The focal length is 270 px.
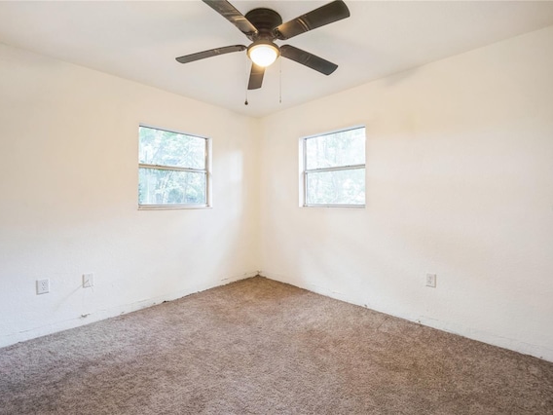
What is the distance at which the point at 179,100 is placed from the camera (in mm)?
3158

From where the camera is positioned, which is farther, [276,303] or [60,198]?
[276,303]

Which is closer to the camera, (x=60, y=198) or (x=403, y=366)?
(x=403, y=366)

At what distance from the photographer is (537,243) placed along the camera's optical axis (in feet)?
6.51

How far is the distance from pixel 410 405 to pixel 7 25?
3.61 m

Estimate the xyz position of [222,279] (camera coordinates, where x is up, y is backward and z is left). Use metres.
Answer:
(-0.97, -3.64, 0.73)

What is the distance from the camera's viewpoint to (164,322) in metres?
2.55

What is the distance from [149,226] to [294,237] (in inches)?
69.8

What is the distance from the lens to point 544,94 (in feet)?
6.41

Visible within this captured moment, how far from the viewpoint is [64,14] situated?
179 cm

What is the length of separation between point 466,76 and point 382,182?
43.7 inches

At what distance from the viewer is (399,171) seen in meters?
2.67

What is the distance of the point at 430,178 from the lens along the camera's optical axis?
2471 millimetres

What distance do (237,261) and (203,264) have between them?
0.54m

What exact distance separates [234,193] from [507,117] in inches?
117

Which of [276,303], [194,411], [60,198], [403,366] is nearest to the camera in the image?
[194,411]

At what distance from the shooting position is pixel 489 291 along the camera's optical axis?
2183 mm

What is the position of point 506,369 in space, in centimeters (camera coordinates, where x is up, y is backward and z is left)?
(-111, -185, -157)

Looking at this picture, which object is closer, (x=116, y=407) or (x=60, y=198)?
(x=116, y=407)

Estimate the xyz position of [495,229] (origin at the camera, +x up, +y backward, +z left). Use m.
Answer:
(-0.17, -2.15, -1.74)

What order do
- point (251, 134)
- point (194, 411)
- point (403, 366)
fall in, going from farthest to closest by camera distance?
1. point (251, 134)
2. point (403, 366)
3. point (194, 411)

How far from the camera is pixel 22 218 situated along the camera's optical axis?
2.20m

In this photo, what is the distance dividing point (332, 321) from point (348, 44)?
2.43 meters
